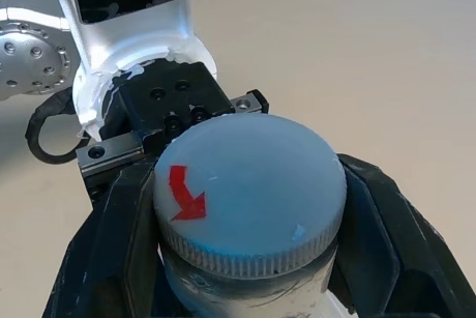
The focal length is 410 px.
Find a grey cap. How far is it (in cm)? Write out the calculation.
Pixel: (251, 188)
Edge pixels: (154, 195), (345, 195)
Size in pixels = 345 − 154 = 191 px
Physical size ≈ 4.8 cm
Depth = focal length × physical size / size in pixels = 410 × 4.8 / 191 = 10.3 cm
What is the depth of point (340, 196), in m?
0.102
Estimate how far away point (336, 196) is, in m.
0.101
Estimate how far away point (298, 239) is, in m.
0.094
